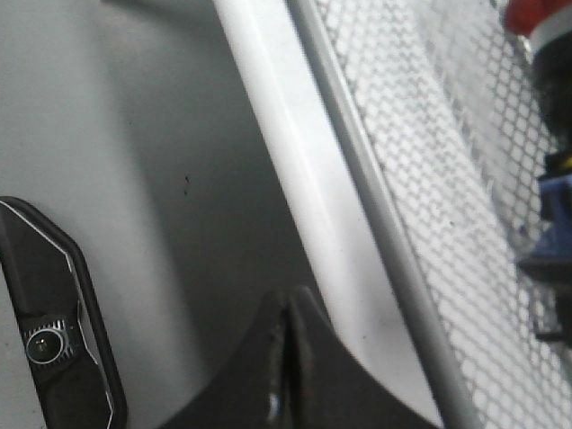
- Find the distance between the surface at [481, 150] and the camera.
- It's 0.217 m away.
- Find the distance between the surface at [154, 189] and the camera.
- It's 0.902 m away.
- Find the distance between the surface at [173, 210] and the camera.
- It's 0.885 m away.
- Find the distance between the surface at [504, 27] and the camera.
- It's 0.215 m away.
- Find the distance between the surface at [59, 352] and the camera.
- It's 0.695 m away.
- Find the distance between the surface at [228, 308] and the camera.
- It's 0.843 m away.
